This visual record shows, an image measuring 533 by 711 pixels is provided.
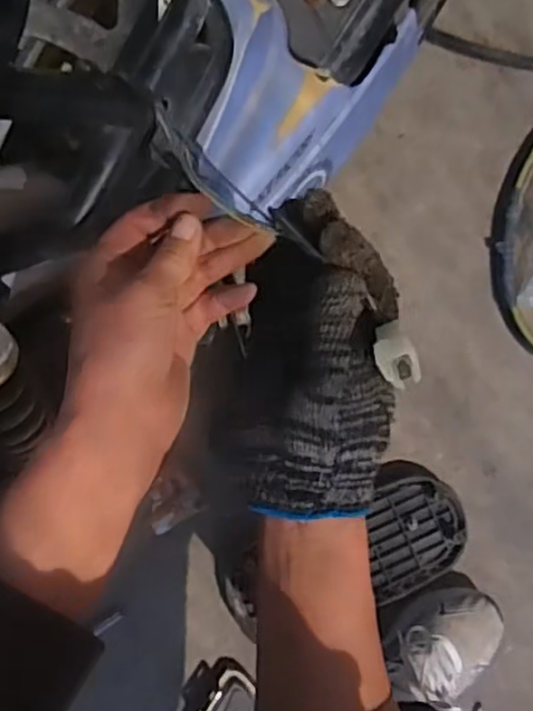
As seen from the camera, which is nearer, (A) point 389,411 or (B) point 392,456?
(A) point 389,411

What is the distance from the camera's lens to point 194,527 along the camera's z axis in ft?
2.66

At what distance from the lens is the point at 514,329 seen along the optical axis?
2.886 feet

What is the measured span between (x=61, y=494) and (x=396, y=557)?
57.7 centimetres

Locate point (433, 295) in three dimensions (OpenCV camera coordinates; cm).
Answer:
(19.5, -7.0, 86.6)

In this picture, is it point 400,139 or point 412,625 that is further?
point 400,139

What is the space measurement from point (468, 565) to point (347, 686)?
53.5cm

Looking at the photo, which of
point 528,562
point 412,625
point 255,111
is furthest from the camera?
point 528,562

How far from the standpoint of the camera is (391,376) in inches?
13.26

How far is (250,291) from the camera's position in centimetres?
38.3

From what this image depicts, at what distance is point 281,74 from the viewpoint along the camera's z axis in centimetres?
52.0

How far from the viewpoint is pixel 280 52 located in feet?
1.72

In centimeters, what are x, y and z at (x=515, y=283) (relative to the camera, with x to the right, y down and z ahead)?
(29.2, -8.4, 87.2)

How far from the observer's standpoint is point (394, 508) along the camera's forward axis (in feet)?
2.71

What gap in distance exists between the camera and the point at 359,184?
85.9 centimetres

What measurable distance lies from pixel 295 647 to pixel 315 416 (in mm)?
121

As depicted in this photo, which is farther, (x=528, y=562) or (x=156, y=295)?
(x=528, y=562)

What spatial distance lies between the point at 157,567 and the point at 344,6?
57.7 cm

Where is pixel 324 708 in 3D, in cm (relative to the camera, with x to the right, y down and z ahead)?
(2.8, 17.5, 35.9)

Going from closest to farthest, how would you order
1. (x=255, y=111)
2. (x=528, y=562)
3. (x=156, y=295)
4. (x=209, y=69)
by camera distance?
(x=156, y=295) → (x=209, y=69) → (x=255, y=111) → (x=528, y=562)

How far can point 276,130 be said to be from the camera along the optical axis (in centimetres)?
51.7

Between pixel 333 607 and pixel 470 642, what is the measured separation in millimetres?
490

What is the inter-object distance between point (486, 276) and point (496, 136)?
0.18 m
